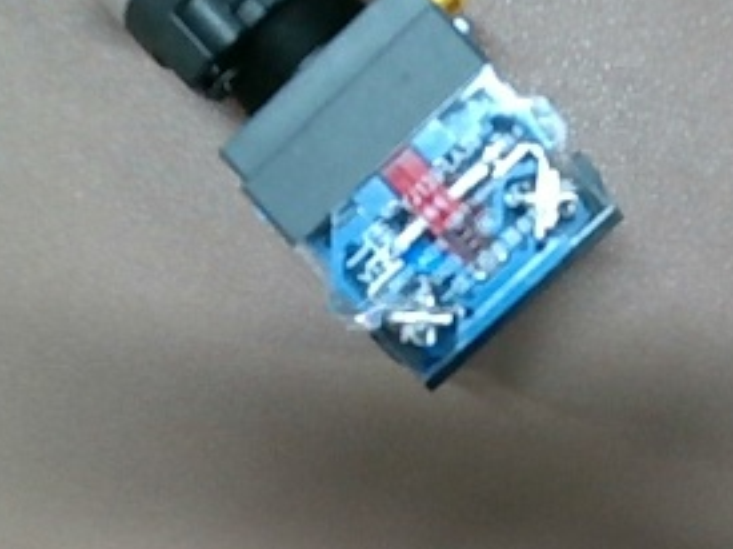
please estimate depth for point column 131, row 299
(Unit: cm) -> That's 16.0 centimeters.
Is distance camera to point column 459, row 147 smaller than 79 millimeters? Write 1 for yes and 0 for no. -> 0
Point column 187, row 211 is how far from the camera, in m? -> About 0.159 meters.
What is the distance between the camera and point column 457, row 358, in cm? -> Depth: 12.7 centimeters.
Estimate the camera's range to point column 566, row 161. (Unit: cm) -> Looks like 12.5 centimeters.
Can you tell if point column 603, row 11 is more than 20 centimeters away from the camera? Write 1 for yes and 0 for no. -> 0
